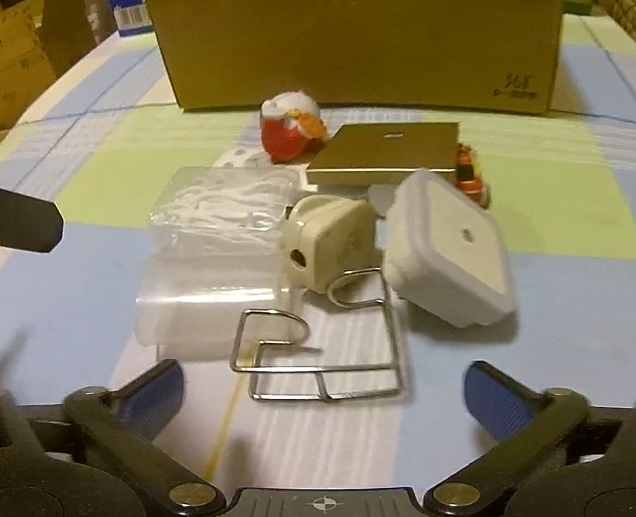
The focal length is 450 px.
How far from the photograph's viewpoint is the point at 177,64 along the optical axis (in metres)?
0.356

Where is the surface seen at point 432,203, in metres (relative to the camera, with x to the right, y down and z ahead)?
(0.051, -0.024, 0.196)

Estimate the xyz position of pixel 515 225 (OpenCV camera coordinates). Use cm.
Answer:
(11.8, -1.9, 25.0)

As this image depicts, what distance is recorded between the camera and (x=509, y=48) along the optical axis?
0.290m

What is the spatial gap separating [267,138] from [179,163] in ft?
0.311

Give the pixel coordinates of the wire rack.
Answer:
(321, 351)

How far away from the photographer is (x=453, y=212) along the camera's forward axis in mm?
202

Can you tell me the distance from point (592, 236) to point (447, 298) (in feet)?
0.418

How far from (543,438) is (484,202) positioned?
0.679 feet

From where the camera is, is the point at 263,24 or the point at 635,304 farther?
the point at 263,24

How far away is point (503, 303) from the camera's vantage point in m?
0.185

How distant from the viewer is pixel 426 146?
26.0 centimetres

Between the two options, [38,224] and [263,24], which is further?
[263,24]

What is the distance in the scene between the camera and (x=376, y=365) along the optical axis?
199 mm

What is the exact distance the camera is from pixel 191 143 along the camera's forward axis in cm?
35.6

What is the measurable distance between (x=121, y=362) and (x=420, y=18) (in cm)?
29.8

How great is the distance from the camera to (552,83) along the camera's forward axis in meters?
0.303
